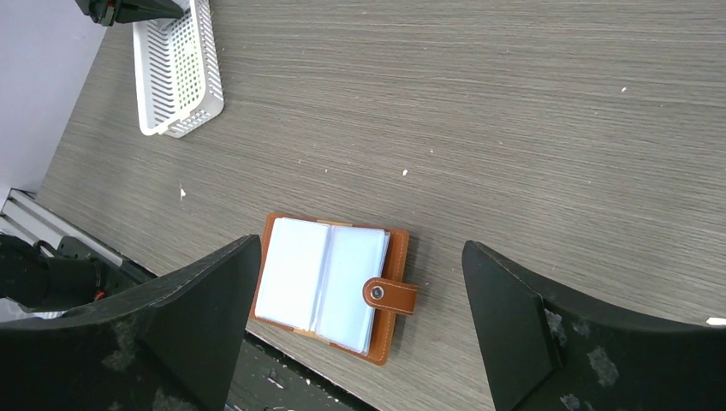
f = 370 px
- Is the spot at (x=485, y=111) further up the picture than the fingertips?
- Yes.
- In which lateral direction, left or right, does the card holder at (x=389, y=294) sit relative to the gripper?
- Should be right.
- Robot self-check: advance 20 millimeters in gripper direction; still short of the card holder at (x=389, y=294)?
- Yes.
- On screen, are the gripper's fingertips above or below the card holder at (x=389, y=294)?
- The gripper's fingertips appear above the card holder at (x=389, y=294) in the camera image.
